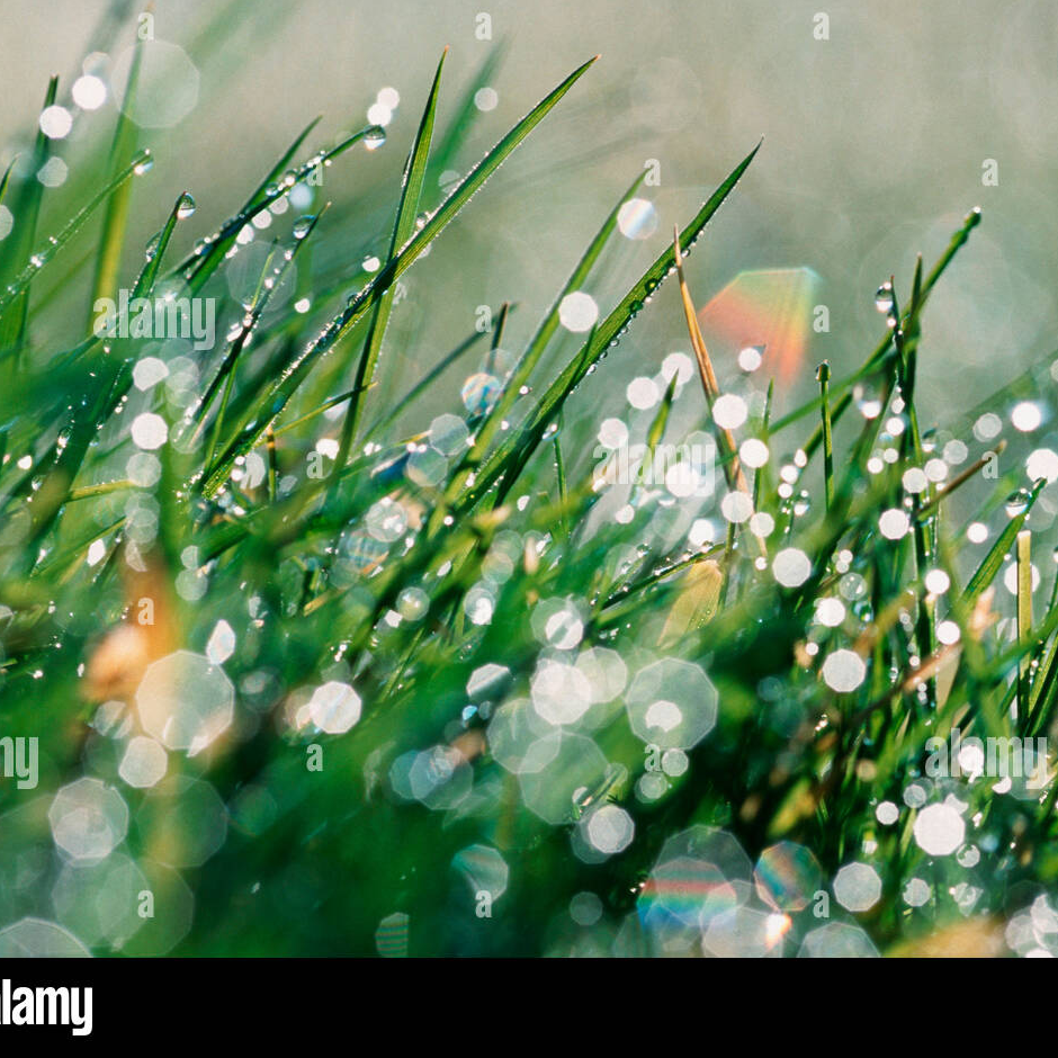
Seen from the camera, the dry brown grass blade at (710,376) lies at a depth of 12.2 cm.
